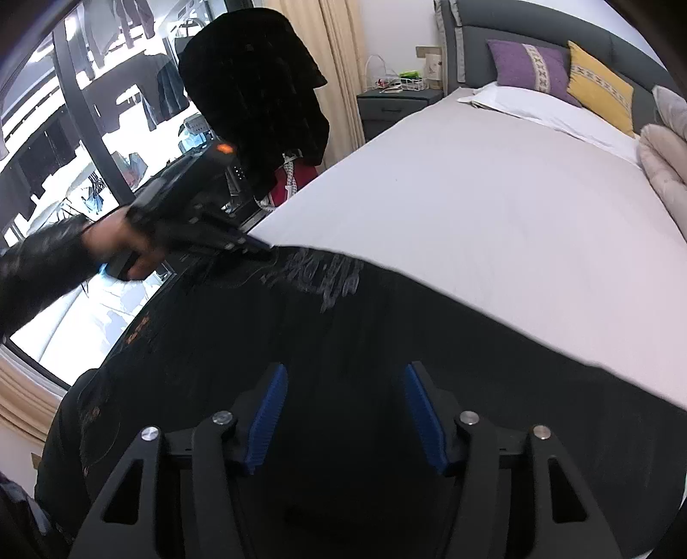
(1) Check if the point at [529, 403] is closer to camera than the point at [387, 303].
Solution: yes
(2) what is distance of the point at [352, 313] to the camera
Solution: about 23.7 cm
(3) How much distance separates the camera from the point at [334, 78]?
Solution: about 117.8 cm
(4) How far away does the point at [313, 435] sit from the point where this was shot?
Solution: about 16.9 cm
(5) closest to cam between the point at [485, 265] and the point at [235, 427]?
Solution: the point at [235, 427]
